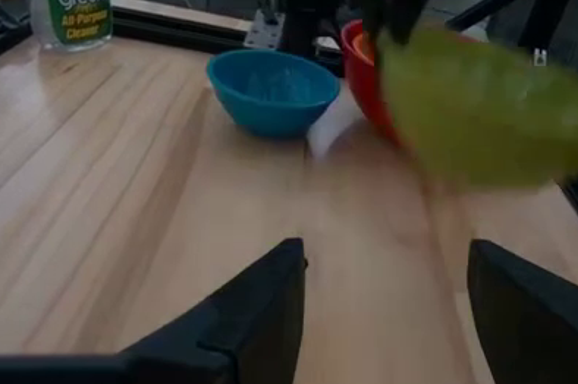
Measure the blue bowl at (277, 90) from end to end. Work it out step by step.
True size ≈ 13.7 cm
Edge pixels: (216, 93), (338, 93)
Size in pixels = 338 − 216 = 122 px
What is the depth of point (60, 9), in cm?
58.9
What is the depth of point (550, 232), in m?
0.527
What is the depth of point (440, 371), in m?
0.347
